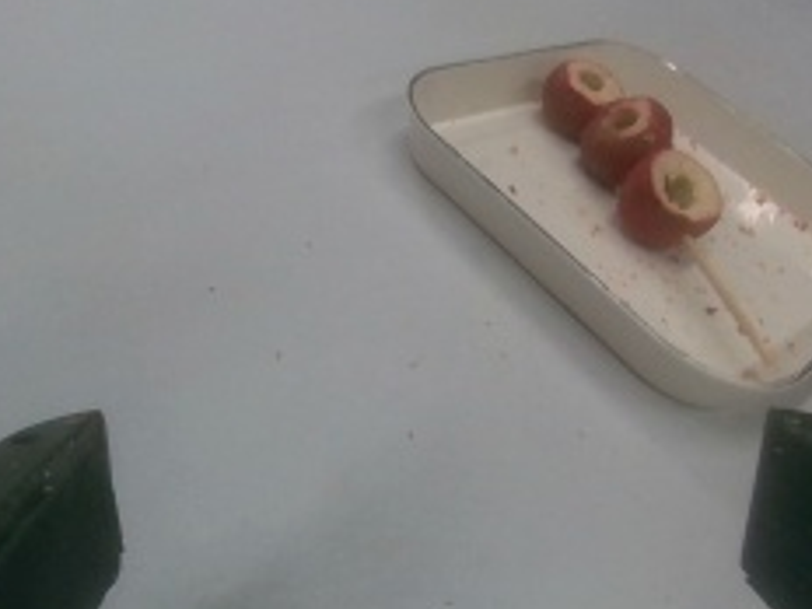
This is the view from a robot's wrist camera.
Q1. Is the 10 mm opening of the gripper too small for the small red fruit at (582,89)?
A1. Yes.

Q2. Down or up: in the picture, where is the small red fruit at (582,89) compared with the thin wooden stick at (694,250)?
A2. up

